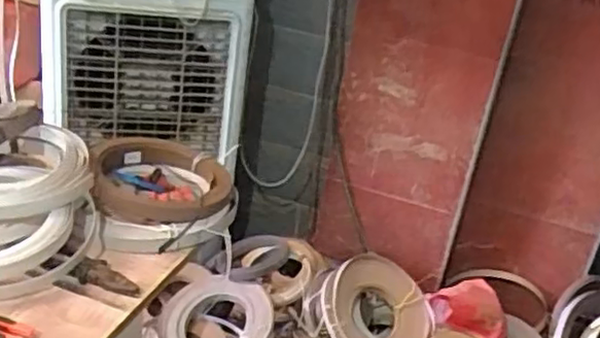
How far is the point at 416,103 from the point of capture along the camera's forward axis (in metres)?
1.89

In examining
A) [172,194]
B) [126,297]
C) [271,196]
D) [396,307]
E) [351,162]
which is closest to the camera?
[126,297]

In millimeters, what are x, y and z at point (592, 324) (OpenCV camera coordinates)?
(811, 431, 1882)

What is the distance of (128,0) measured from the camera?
190.6 centimetres

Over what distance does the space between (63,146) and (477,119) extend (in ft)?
3.79

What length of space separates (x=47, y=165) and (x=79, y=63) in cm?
98.9

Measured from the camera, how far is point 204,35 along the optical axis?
6.385ft

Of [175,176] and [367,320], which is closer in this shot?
[175,176]

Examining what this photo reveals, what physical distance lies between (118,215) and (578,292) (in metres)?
1.46

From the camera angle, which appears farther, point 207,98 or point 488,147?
point 488,147

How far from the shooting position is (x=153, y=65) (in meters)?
1.91

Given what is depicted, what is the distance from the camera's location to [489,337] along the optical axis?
1.81m

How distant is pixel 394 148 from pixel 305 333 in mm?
579

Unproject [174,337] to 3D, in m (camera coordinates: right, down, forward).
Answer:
(-0.330, 0.442, 1.749)

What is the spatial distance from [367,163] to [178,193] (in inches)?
40.75

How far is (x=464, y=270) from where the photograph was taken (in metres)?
2.07

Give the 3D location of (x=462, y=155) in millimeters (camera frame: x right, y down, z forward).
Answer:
(445, -37, 1862)

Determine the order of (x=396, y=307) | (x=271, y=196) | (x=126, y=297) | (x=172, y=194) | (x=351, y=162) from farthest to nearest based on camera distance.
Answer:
(x=271, y=196) → (x=351, y=162) → (x=396, y=307) → (x=172, y=194) → (x=126, y=297)

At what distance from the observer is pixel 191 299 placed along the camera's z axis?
189.2cm

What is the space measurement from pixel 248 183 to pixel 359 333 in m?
0.67

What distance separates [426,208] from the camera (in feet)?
6.41

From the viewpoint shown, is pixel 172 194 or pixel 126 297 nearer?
pixel 126 297

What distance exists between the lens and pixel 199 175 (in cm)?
109.1
